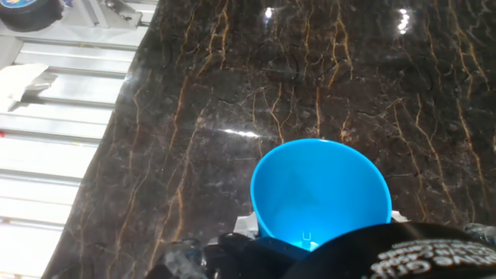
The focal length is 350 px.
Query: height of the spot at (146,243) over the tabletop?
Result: around 0.0 centimetres
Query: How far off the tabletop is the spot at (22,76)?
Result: around 1.9 centimetres
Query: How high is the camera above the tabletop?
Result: around 29.0 centimetres
